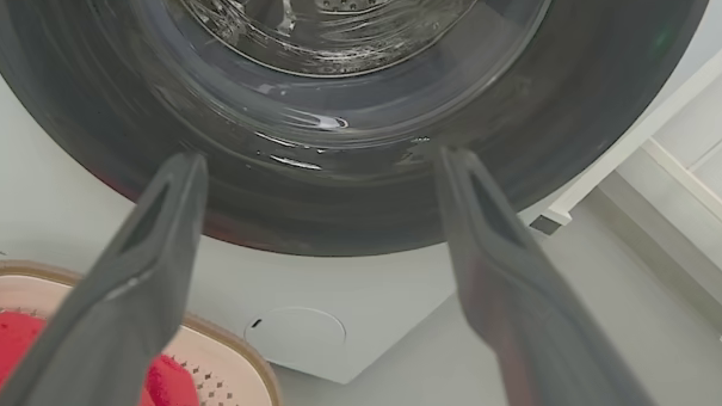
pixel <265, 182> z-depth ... 473 millimeters
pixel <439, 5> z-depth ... 460 millimeters
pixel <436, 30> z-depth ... 473 millimeters
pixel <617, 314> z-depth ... 1413 millimeters
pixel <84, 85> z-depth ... 408 millimeters
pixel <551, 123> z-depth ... 449 millimeters
